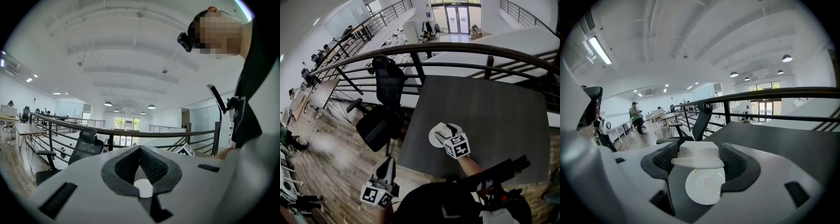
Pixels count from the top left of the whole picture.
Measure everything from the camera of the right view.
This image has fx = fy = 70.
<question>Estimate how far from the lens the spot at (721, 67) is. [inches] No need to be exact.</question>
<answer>188 in</answer>
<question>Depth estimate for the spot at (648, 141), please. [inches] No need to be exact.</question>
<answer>75 in</answer>
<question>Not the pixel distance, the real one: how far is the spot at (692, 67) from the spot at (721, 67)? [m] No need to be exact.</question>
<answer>2.64 m</answer>
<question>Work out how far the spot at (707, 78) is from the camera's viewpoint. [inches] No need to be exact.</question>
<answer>173 in</answer>
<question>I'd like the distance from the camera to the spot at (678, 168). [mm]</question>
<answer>228 mm</answer>
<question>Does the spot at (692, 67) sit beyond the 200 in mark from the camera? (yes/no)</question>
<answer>No</answer>
